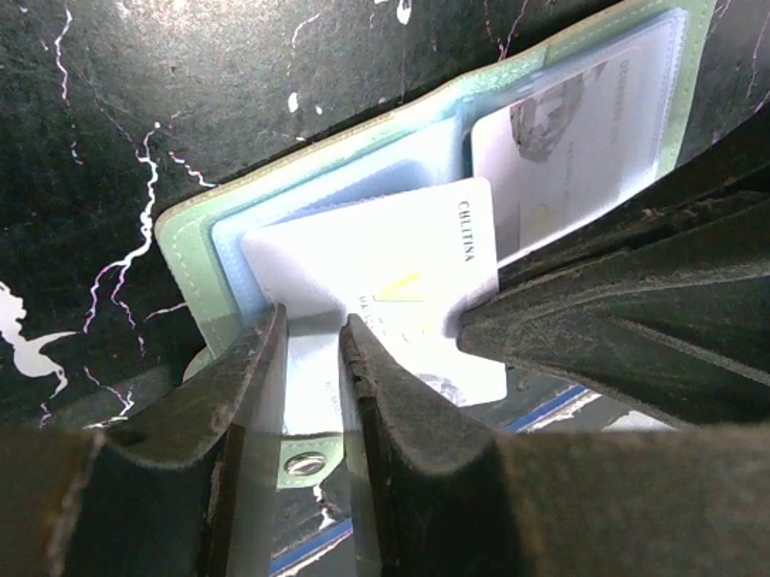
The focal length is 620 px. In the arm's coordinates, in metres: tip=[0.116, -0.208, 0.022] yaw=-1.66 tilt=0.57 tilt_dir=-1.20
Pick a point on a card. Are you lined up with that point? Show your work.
Card: at (385, 258)
Going straight down, the gripper lands at: (308, 315)
Error right in the image ≈ 0.017 m
Error up in the image ≈ 0.016 m
Image right, in the arm's axes = (cos(yaw), sin(yaw)) = (cos(-1.66), sin(-1.66)) = (-0.089, -0.996)
Image up, in the arm's axes = (-sin(yaw), cos(yaw)) = (0.996, -0.089)
Move = error right × image right + error up × image up = 0.017 × (-0.089, -0.996) + 0.016 × (0.996, -0.089) = (0.014, -0.018) m
New position = tip + move = (0.116, -0.208) + (0.014, -0.018) = (0.130, -0.226) m
Distance to move = √(0.014² + (-0.018)²) = 0.023 m
Lined up (within 0.02 m)? 0.023 ≥ 0.02, so no
